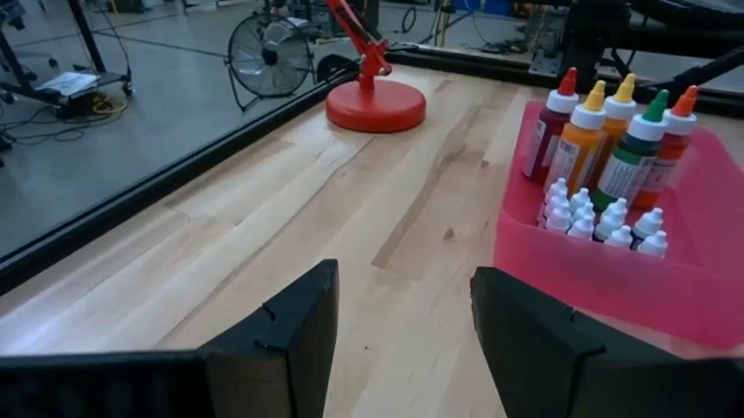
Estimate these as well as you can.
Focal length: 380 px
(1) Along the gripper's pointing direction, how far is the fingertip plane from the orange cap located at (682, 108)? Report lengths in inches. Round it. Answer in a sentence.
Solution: Along the tool axis, the orange cap located at (682, 108) sits beyond the tool tip by 10 in.
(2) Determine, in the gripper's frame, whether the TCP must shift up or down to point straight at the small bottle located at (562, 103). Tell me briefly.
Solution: Move the gripper up.
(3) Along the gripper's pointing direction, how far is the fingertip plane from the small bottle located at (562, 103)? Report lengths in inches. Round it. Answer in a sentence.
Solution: Along the tool axis, the small bottle located at (562, 103) sits beyond the tool tip by 12 in.
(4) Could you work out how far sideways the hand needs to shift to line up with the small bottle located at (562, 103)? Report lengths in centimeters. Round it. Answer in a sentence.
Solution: Measured sideways from the fingers, the position of the small bottle located at (562, 103) is 18 cm to the right.
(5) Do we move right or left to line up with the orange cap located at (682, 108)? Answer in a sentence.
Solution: Relative to my fingers, the orange cap located at (682, 108) is on my right.
